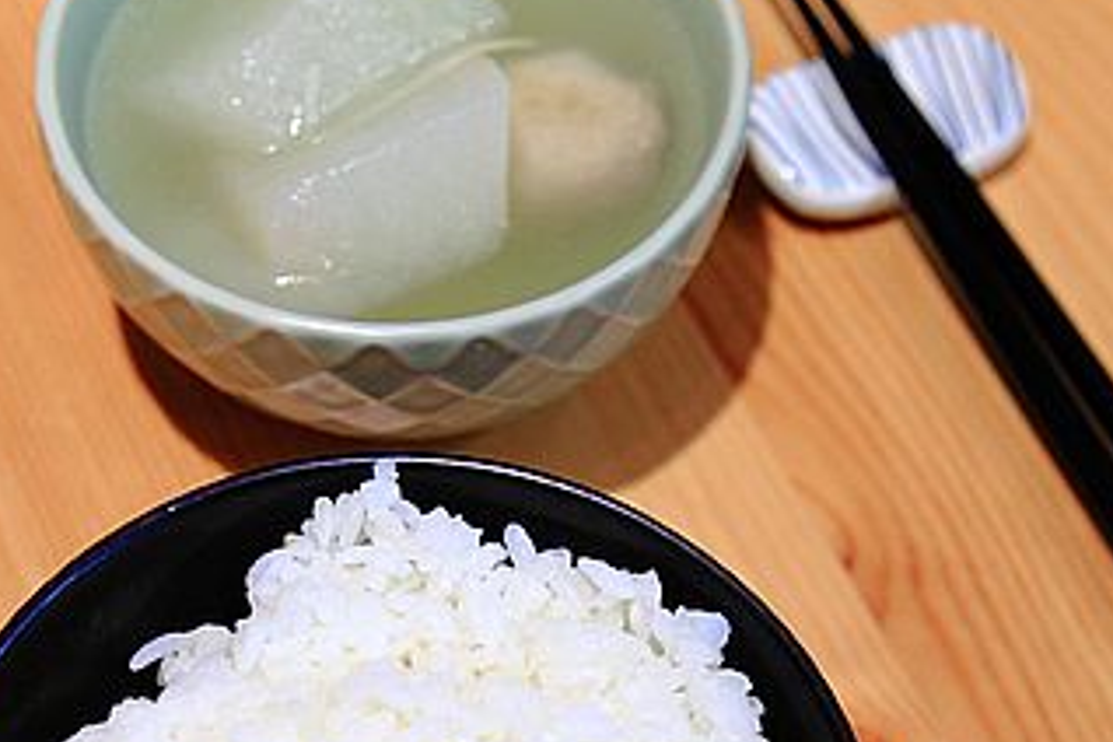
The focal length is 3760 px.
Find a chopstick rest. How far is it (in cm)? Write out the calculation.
Position in the image: (838, 145)
Endpoints: (754, 166), (1023, 75)
Size in the image = sqrt((1023 - 754)^2 + (166 - 75)^2) = 284 px
Real size ≈ 4.5 cm
Depth = focal length * real size / size in the image = 3760 * 4.5 / 284 = 59.6 cm
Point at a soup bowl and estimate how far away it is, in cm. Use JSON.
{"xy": [393, 348], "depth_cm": 52.0}
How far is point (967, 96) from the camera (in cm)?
60.0
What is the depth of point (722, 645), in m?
0.499
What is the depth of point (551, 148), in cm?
55.7
